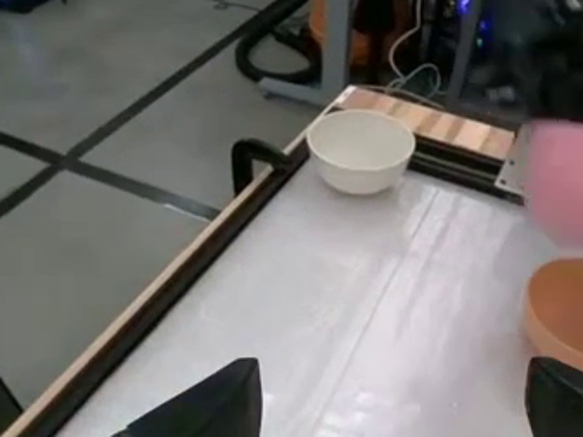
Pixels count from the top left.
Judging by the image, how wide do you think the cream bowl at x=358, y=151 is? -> It's about 15.0 cm across.
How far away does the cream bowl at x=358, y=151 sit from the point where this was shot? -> 86.0 cm or so.
